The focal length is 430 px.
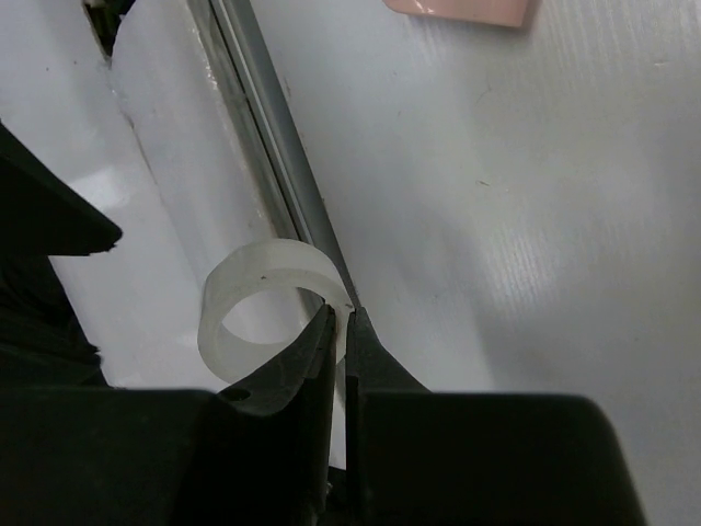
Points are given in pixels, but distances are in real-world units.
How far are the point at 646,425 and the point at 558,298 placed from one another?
7.3 cm

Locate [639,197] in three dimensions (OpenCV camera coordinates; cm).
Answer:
(11.4, -2.5, 17.4)

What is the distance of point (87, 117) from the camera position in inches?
17.81

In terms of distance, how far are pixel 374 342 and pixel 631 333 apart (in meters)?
0.15

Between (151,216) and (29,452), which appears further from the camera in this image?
(151,216)

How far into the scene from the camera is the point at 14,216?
0.14 metres

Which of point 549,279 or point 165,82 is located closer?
point 549,279

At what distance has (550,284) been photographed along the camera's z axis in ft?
0.69

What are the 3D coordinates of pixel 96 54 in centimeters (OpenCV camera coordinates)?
(-24.5, -19.1, 39.5)

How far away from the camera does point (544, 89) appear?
181mm

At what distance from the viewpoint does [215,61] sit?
0.978 feet

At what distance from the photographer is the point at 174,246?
1.389 ft

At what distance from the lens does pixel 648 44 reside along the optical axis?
15.6 cm

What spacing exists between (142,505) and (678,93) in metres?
0.20

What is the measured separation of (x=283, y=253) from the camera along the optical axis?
5.74 inches

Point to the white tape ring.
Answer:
(263, 287)

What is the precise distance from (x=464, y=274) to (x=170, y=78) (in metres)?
0.27

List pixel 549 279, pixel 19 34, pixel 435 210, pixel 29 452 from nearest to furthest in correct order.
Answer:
1. pixel 29 452
2. pixel 549 279
3. pixel 435 210
4. pixel 19 34
